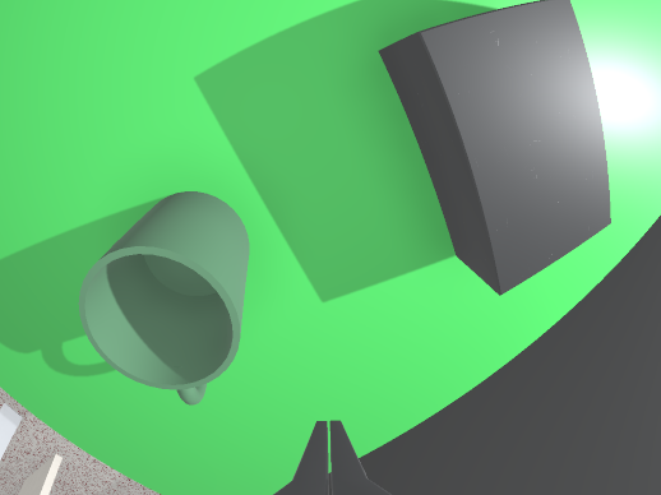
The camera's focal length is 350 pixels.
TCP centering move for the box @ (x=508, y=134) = 85mm right, 98mm up.
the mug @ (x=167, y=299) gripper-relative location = 96mm left, 5mm up, 105mm forward.
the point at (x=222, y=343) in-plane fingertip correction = 48mm left, 1mm up.
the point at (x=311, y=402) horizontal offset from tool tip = 11mm left.
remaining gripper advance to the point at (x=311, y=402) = 154mm.
